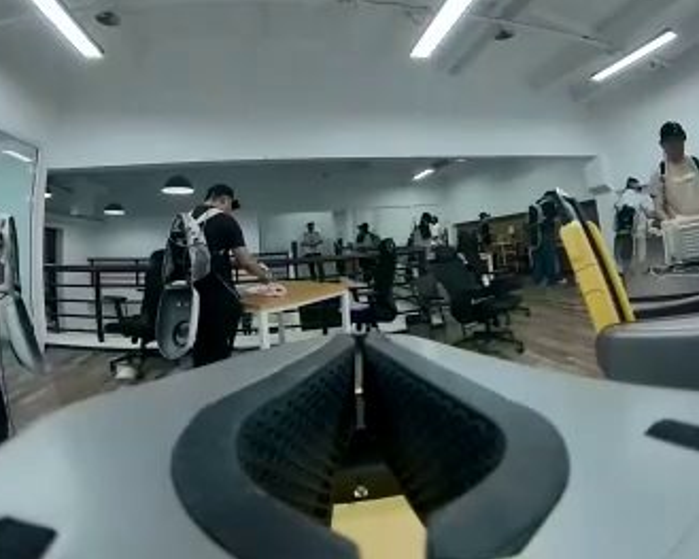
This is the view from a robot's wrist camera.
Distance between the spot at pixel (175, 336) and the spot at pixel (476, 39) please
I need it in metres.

4.459 metres

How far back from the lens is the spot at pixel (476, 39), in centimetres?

309.2 centimetres

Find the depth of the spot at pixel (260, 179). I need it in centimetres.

501.5 centimetres

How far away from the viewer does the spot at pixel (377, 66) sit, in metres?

3.656 metres

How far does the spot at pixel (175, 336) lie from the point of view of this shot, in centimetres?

198.1 centimetres

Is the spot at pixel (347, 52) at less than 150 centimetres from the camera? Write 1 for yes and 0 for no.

0

